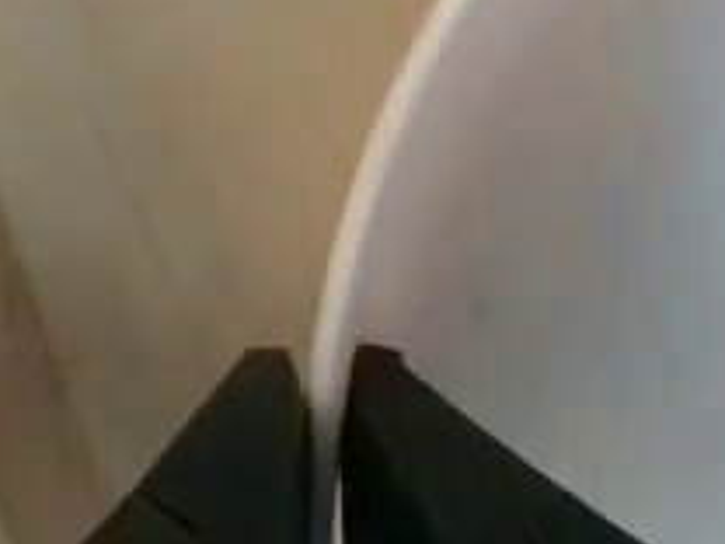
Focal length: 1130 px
pixel (440, 214) farther than pixel (426, 441) by: 3 cm
pixel (350, 441) compared to pixel (608, 298), nearer: pixel (350, 441)
d(pixel (440, 214), pixel (608, 298)): 2 cm
direct distance pixel (214, 137)–pixel (130, 528): 5 cm
pixel (214, 137) z distance from camera: 11 cm
measured distance pixel (350, 441) to pixel (172, 127): 4 cm
depth to pixel (130, 528): 7 cm
estimated depth of pixel (172, 127): 11 cm
